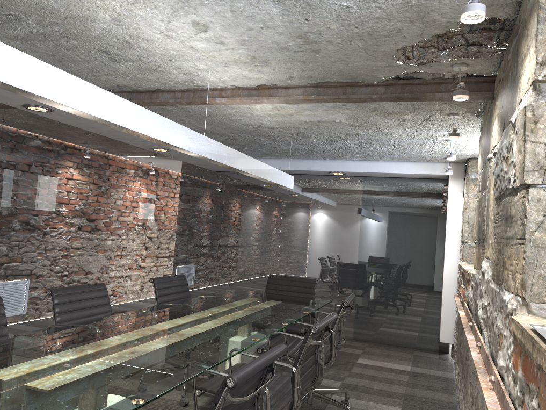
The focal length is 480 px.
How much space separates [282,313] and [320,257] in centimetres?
292

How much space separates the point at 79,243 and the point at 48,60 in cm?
259

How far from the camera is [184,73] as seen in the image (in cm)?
285

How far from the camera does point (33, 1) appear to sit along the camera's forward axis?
79.8 inches

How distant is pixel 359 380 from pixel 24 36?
11.8 feet

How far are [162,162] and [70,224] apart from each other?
181 centimetres

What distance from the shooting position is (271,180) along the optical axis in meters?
3.63

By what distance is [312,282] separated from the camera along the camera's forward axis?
440cm

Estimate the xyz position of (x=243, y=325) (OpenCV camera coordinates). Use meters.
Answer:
(-0.17, 0.68, 2.70)

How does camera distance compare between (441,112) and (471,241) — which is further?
(471,241)

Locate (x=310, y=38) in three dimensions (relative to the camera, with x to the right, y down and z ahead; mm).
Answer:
(173, -767, 2193)

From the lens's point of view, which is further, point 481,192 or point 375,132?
point 375,132

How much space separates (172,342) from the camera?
219cm

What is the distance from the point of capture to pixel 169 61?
2.66 m

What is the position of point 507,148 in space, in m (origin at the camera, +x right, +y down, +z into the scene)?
(0.87, -0.21, 1.77)

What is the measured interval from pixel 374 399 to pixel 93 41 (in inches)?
126

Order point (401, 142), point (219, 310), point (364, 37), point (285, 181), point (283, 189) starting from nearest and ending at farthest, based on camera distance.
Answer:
point (364, 37), point (219, 310), point (285, 181), point (401, 142), point (283, 189)

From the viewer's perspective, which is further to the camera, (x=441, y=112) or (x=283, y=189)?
(x=283, y=189)

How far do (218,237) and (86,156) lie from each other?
2.19 m

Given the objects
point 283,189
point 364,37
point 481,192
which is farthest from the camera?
point 283,189

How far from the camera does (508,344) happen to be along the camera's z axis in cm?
148

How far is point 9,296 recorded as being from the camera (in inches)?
164

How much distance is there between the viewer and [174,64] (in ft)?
8.85
